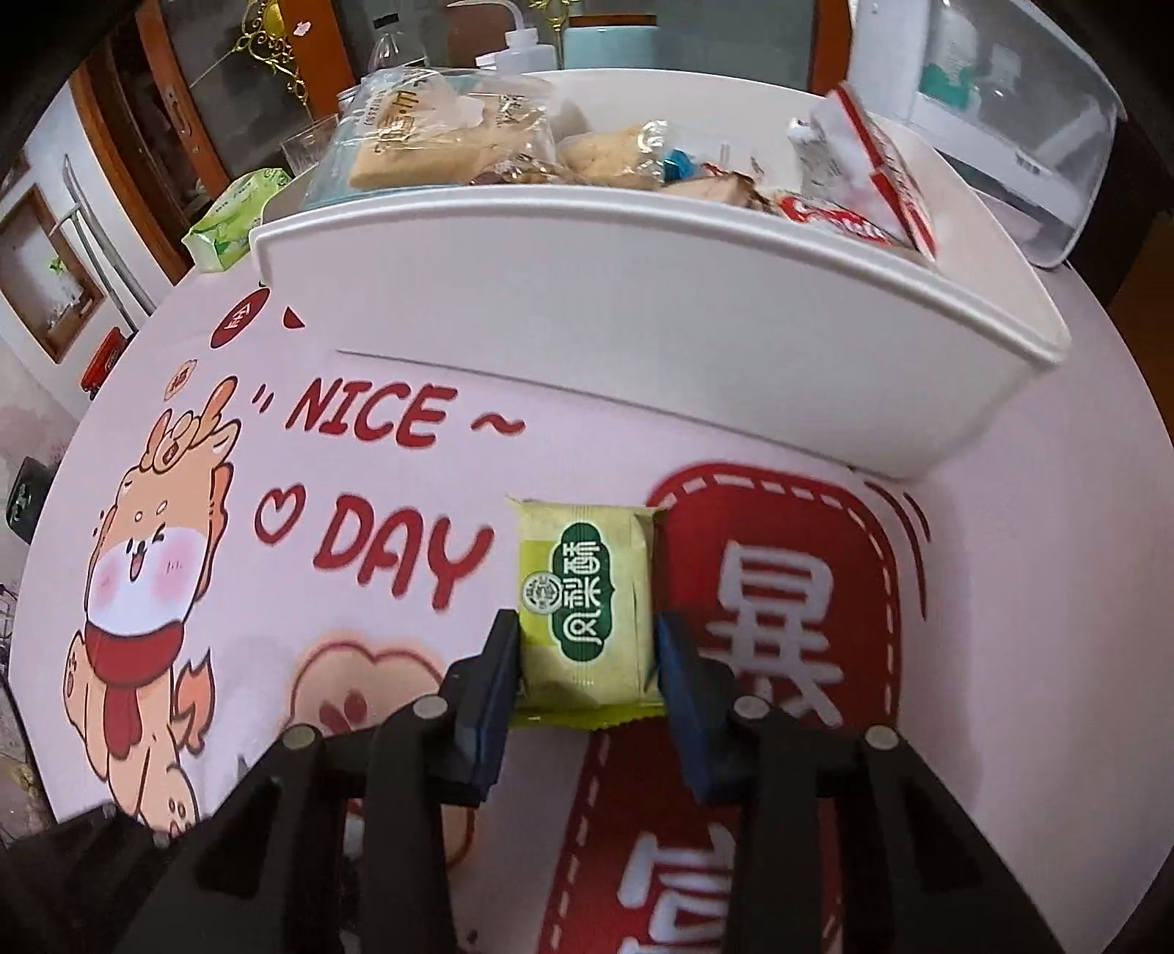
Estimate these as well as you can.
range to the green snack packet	4.5 inches.
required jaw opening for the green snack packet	1.4 inches.
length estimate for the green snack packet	2.2 inches.
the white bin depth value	4.5 inches.
